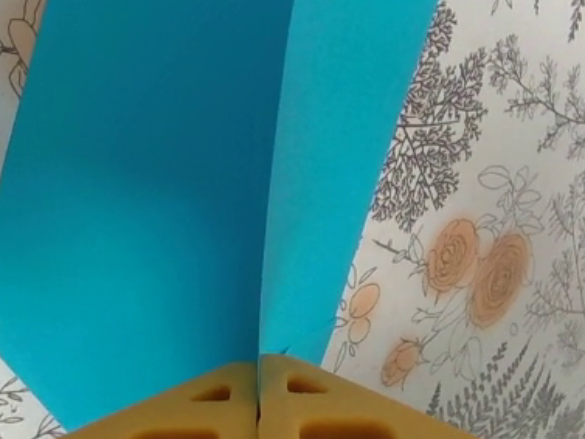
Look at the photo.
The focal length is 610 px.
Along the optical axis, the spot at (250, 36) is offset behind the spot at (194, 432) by 0.04m.
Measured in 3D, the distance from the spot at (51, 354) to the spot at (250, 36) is 0.07m.
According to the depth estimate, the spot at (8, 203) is 0.10m from the camera.
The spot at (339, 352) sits 0.19m from the camera.
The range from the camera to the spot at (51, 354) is 0.12m.
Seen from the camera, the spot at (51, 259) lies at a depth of 0.11m.
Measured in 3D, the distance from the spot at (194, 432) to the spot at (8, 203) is 0.06m.
